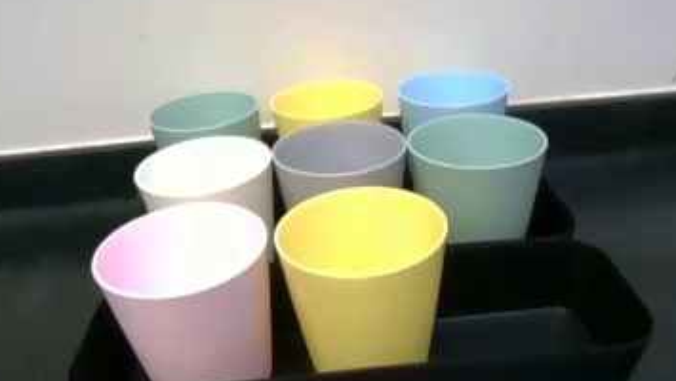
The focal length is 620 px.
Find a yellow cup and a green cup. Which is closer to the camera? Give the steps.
Yellow cup: pixel (360, 237), depth ≈ 29.7 cm
Green cup: pixel (475, 151), depth ≈ 37.9 cm
Comparison: 29.7 < 37.9
Closer: yellow cup
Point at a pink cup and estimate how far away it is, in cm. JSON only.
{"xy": [179, 263], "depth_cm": 28.6}
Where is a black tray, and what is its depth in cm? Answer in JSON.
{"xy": [543, 319], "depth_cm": 34.5}
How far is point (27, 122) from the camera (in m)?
0.456
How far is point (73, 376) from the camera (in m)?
0.274
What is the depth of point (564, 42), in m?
0.473
